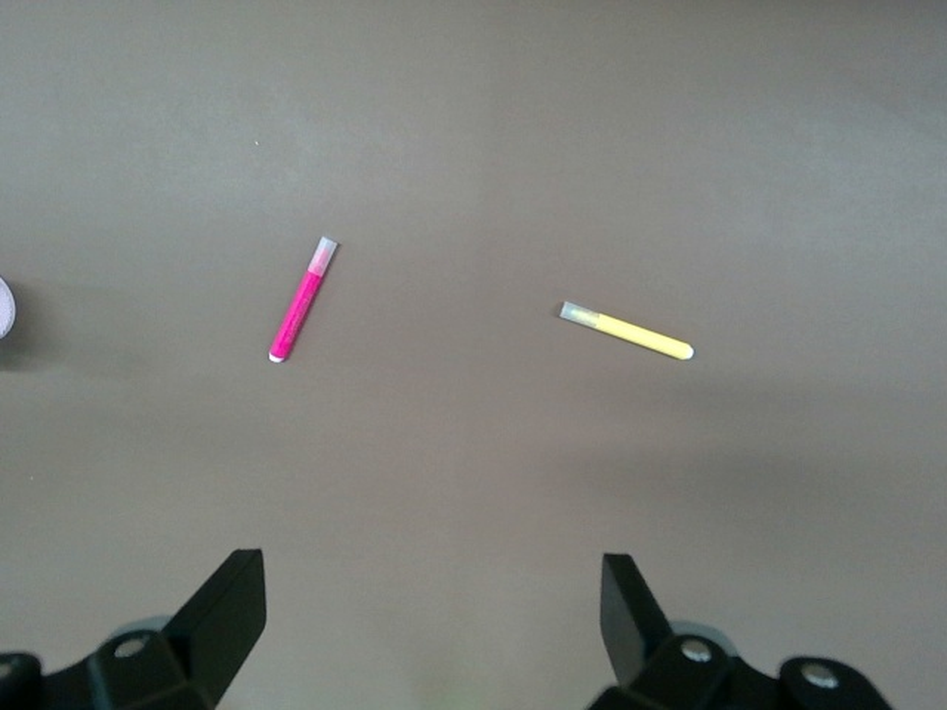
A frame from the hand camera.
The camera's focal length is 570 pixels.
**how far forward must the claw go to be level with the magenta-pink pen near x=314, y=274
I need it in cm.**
40.4

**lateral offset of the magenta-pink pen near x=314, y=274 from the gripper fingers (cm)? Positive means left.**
14.3

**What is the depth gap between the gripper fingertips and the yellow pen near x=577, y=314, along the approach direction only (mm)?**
399

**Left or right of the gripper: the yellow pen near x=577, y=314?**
right

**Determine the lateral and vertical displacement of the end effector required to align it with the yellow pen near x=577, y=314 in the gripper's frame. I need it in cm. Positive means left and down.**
-11.2, -5.5

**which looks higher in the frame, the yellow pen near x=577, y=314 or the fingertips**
the yellow pen near x=577, y=314

